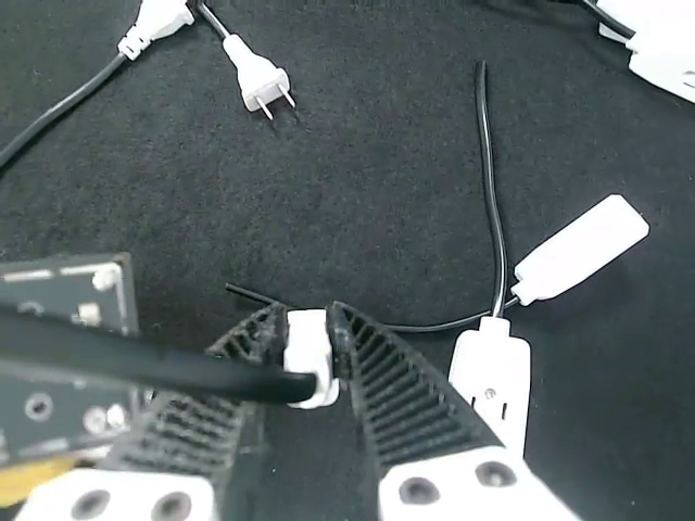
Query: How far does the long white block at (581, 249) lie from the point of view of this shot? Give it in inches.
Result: 7.8 in
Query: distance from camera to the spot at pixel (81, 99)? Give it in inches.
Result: 9.7 in
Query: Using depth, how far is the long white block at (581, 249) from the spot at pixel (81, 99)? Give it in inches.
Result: 9.5 in
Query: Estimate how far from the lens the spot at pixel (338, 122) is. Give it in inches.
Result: 9.6 in
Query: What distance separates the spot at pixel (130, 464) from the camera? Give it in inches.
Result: 3.1 in
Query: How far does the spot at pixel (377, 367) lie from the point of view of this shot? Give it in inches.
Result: 4.2 in
